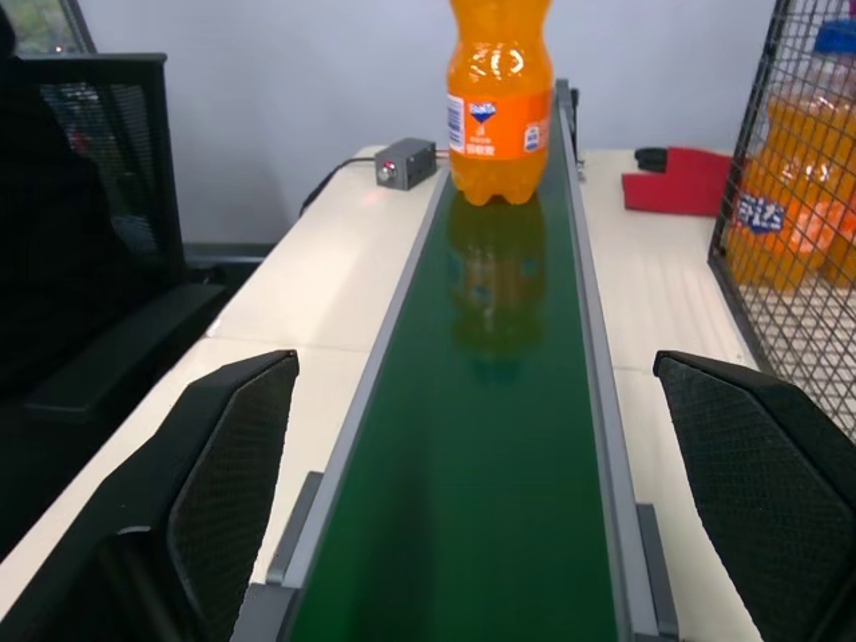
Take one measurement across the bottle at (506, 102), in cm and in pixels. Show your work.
Real span ≈ 5.8 cm
Edge pixels: (448, 102), (550, 102)
Apparent span = 550 - 448 = 102 px
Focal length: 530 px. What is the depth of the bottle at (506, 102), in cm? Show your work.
Distance from the camera = focal length * real span / apparent span = 530 * 5.8 / 102 = 30.1 cm
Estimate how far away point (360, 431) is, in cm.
18.6
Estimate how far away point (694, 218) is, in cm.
46.0
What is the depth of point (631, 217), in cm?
47.3
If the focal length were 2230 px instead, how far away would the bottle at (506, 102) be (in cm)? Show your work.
Distance from the camera = focal length * real span / apparent span = 2230 * 5.8 / 102 = 126.8 cm
